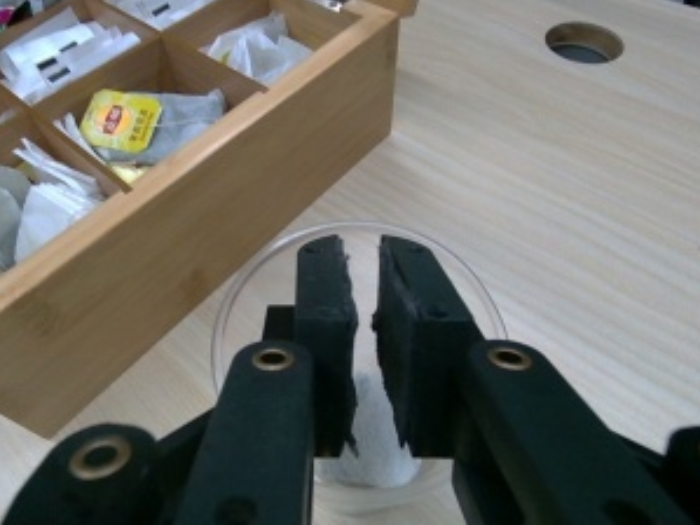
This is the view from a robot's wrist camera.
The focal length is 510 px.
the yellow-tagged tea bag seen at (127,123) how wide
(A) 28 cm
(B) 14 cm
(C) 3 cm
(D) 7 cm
(C) 3 cm

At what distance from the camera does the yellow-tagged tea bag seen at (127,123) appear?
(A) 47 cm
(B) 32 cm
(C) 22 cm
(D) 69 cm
(C) 22 cm

